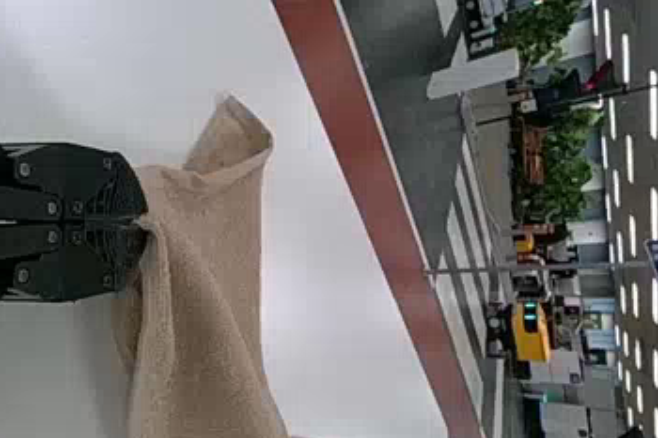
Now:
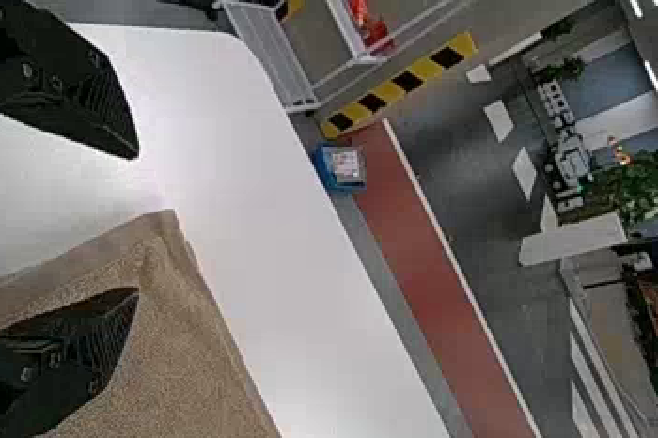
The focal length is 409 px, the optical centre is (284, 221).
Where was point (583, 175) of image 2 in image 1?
[499, 15]
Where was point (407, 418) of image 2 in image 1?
[290, 107]
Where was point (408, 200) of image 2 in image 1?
[327, 19]
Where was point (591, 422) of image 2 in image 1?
[460, 233]
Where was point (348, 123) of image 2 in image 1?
out of view
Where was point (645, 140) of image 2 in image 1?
out of view
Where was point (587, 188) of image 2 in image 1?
[499, 30]
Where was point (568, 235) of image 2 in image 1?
[473, 71]
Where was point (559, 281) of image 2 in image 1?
[458, 117]
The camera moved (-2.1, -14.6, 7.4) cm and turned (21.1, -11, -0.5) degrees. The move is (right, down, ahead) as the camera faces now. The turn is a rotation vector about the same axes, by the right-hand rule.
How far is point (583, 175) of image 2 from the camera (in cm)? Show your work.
Same point in image 1: (499, 15)
Lens distortion: small
With the camera's turn undone = (499, 15) rotated by (-21.1, 11, 0.5) degrees = (581, 170)
Shift in y = 170 - 175 = -5 px, too small to triangulate
Depth: about 765.3 cm
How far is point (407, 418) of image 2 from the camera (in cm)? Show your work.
Same point in image 1: (290, 107)
Lens distortion: small
With the camera's turn undone = (290, 107) rotated by (-21.1, 11, 0.5) degrees = (369, 261)
Shift in y = 261 - 418 = -157 px
Pixels from centre = 261 - 221 = 40 px
Depth = (focal length * move down - pixels from centre * move ahead) / shift = (409 * (-14.6) - 40 * 7.4) / (-157) = (-5971.4 - 296) / (-157) = -6267.4 / (-157) = 39.9 cm
